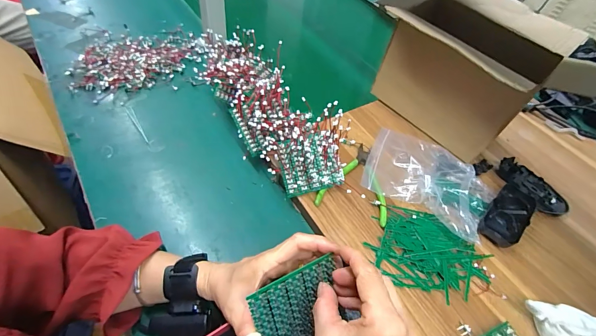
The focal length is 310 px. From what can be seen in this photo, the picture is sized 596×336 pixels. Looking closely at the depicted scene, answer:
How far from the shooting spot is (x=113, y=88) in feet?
1.97

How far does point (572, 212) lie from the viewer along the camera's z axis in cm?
50.4

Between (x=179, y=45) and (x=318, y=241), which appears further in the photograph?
(x=179, y=45)

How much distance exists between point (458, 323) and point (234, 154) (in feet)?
1.31

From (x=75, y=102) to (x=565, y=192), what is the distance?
2.862 ft

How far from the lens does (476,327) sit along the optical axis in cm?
37.9

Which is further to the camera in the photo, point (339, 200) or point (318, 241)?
point (339, 200)

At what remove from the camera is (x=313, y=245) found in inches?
11.56

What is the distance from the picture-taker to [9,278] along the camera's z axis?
29.0 centimetres

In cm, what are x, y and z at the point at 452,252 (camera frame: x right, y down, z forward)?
(21.1, 11.5, 42.9)

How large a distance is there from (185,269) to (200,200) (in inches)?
6.19

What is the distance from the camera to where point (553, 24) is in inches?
19.76

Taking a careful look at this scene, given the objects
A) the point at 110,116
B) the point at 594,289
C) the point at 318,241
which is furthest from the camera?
the point at 110,116

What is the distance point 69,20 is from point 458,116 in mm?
852

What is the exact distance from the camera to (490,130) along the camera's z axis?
470 millimetres

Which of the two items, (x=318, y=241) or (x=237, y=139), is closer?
(x=318, y=241)

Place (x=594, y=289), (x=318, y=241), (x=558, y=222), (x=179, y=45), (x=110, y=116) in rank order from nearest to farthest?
1. (x=318, y=241)
2. (x=594, y=289)
3. (x=558, y=222)
4. (x=110, y=116)
5. (x=179, y=45)

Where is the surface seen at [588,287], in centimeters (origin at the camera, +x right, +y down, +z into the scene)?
(39.5, 16.3, 42.7)

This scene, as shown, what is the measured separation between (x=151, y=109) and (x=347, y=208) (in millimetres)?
402

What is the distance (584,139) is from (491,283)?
41.9 cm

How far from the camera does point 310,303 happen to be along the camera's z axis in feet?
0.95

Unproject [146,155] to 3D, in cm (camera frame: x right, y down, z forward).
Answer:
(-25.0, -2.1, 52.1)

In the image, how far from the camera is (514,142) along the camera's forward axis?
0.60 m
